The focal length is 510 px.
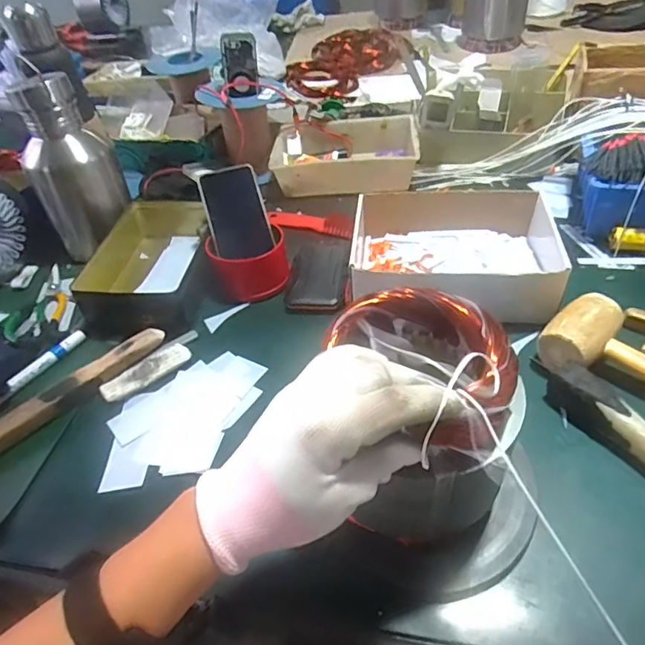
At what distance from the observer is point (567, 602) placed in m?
0.382

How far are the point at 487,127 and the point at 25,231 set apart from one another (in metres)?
0.757

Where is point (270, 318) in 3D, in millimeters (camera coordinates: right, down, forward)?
(-67, -5, 662)

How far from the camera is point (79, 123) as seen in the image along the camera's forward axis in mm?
714

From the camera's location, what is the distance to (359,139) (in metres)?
0.961

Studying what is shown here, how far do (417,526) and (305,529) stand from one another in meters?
0.144

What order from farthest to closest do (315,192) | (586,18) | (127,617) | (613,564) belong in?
(586,18) → (315,192) → (613,564) → (127,617)

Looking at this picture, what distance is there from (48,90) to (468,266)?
593 millimetres

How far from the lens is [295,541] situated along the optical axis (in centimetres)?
29.1

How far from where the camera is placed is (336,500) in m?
0.284

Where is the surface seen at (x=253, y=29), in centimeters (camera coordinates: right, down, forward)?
(-17.9, -75.7, 131.5)

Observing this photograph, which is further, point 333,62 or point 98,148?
point 333,62

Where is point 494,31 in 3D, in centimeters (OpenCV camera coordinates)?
(33.9, -57.5, 100.5)

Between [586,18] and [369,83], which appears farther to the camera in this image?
[586,18]

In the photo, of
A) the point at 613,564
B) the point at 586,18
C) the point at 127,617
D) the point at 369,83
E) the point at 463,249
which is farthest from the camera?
the point at 586,18

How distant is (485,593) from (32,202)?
802mm

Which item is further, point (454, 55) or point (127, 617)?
point (454, 55)

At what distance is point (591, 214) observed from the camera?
0.707m

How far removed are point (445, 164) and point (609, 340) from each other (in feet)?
1.570

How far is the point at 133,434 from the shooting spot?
53.3cm

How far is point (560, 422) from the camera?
500 millimetres

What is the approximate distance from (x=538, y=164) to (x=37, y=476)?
83.4 cm

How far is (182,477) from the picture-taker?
51.5 cm
